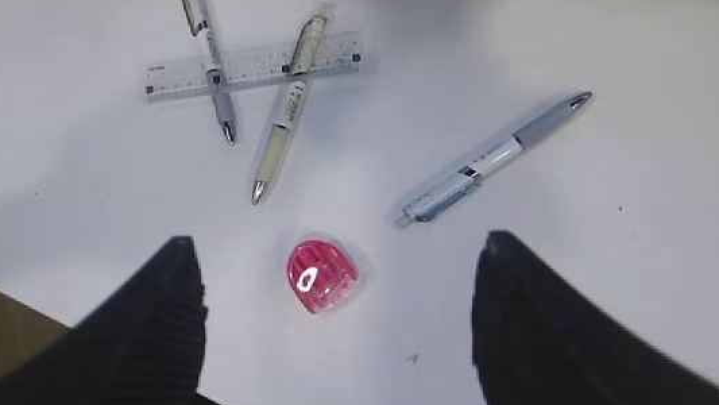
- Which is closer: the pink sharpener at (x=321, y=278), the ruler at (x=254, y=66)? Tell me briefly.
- The pink sharpener.
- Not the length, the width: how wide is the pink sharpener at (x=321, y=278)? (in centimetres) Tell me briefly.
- Roughly 3.9 cm.
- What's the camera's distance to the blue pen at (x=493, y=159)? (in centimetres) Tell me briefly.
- Somewhere near 41.1 cm.
